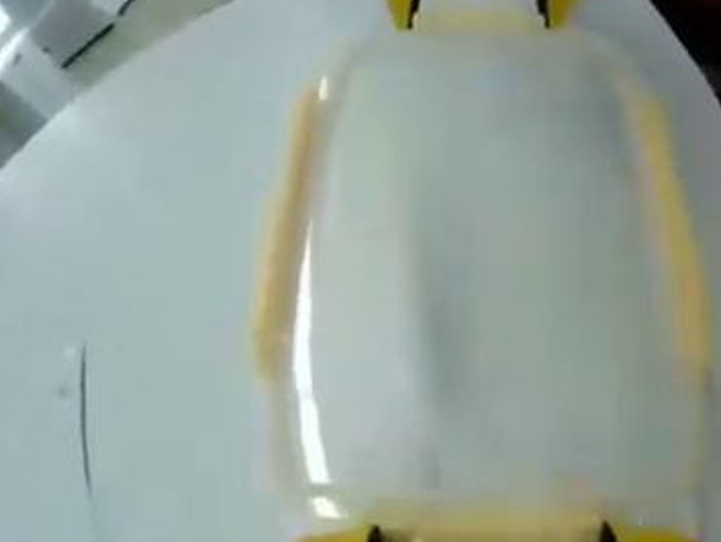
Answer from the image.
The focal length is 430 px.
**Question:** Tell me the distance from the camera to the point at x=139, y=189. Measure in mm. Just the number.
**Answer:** 378

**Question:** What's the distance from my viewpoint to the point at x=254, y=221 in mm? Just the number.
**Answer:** 305

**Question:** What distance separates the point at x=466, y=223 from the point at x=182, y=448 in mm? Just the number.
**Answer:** 234

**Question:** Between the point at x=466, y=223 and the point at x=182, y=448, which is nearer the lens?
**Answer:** point at x=466, y=223

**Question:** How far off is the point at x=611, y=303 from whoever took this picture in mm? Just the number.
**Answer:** 165

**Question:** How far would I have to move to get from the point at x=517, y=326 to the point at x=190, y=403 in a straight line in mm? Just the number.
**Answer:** 221

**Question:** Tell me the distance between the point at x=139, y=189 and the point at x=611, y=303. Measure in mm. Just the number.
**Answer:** 403

